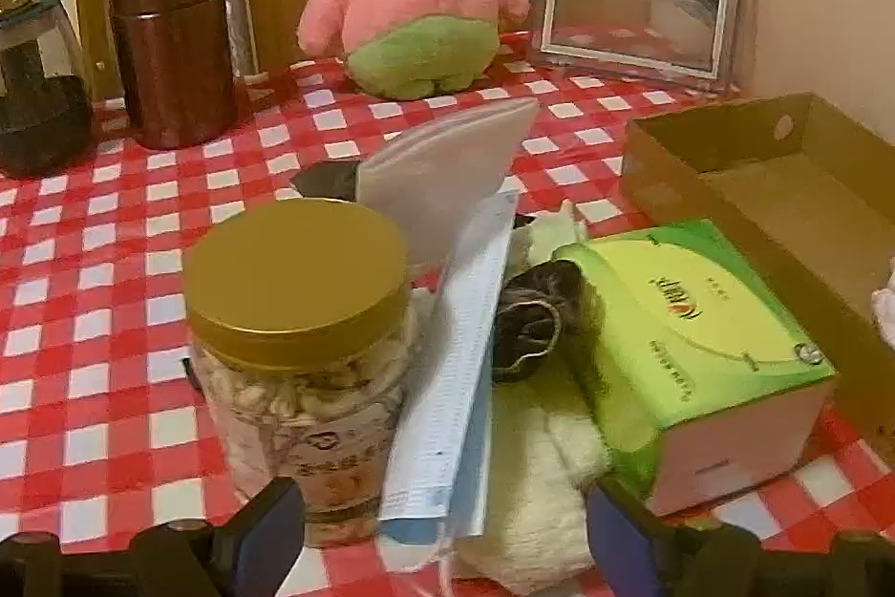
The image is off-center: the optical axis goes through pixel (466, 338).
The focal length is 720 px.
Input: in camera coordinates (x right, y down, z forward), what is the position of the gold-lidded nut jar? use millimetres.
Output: (-54, 0, 255)
